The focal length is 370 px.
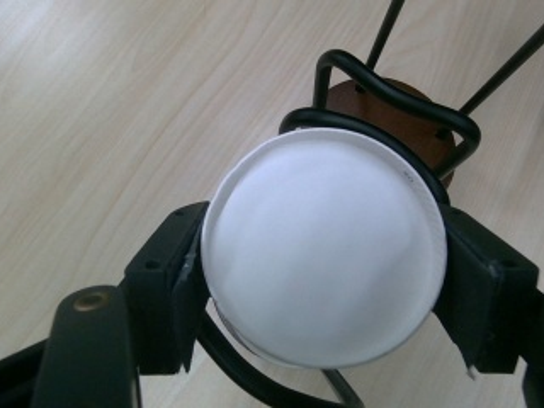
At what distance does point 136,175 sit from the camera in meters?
0.257

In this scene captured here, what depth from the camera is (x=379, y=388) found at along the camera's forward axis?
0.220 metres

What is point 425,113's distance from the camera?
0.125 metres

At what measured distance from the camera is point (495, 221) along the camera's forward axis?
0.246 meters

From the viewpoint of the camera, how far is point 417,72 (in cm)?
27.6

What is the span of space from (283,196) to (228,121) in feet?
0.642

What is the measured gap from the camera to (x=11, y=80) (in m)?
0.277

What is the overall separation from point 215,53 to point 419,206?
244 millimetres

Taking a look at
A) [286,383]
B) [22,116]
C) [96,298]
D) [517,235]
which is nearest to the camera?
[96,298]

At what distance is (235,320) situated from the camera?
7.9cm

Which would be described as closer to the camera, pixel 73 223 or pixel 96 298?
pixel 96 298

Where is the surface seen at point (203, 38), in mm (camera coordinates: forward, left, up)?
(286, 53, 128)

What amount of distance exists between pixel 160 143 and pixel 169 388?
16.0 cm

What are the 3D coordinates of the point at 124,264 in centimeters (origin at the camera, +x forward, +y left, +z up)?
(24.1, 9.6, -3.9)

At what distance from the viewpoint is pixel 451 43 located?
0.283m

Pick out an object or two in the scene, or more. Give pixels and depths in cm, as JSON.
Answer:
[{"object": "cups", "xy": [322, 255], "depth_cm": 8.0}]

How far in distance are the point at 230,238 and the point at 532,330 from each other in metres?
0.063

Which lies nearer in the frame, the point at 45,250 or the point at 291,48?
the point at 45,250
